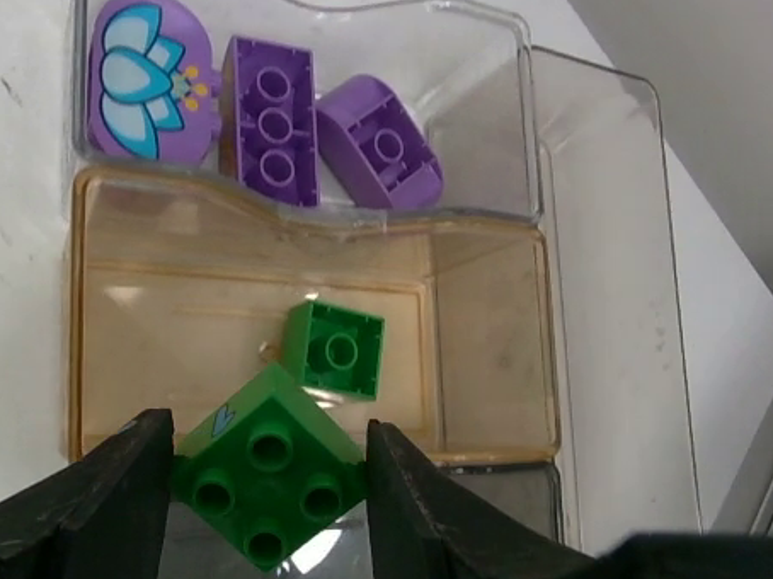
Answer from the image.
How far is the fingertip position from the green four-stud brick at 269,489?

0.7in.

